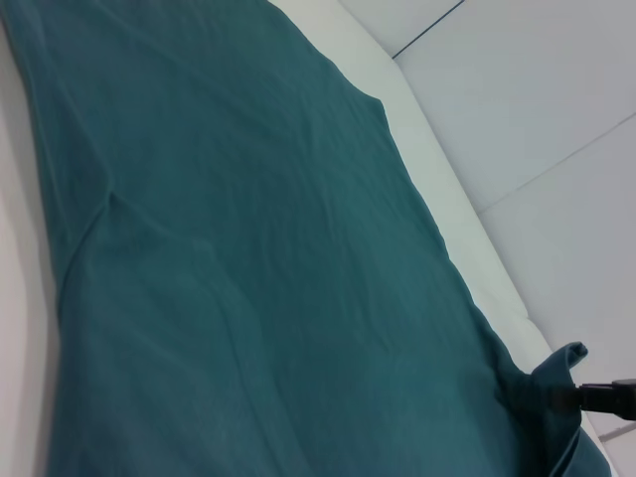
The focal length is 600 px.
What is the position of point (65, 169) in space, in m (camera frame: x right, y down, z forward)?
(-0.100, -0.030, 0.247)

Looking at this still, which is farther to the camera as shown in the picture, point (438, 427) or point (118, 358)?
point (438, 427)

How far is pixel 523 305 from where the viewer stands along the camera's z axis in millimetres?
883

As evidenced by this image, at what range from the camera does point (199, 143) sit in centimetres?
37.0

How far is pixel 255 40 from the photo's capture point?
21.98 inches

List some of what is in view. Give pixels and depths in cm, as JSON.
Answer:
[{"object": "light grey floor", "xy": [537, 89], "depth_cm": 96.3}]

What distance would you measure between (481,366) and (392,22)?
0.74m

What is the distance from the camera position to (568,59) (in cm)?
93.9

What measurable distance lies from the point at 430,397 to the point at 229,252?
194 millimetres

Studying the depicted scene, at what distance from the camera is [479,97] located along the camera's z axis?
103.1 centimetres

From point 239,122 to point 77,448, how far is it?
287mm

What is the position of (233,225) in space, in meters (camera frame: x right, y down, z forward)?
(-0.045, -0.010, 0.347)

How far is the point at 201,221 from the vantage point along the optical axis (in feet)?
1.06

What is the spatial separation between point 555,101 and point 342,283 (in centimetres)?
67.6

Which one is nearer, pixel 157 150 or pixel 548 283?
pixel 157 150

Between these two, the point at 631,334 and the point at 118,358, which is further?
the point at 631,334

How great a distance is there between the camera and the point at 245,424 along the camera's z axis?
0.848ft

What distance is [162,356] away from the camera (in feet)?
0.78
